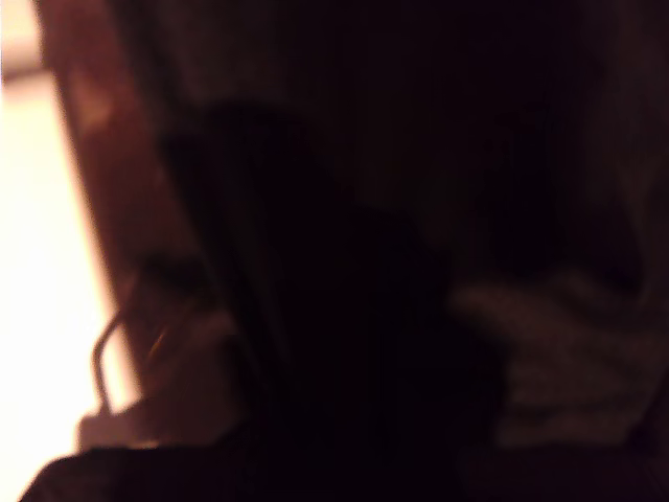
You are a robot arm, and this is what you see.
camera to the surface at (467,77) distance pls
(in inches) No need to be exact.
9 inches
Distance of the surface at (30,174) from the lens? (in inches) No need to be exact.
8 inches
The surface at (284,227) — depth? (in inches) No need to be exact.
9 inches
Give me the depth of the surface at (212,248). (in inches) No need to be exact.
9 inches
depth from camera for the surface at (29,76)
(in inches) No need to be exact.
9 inches
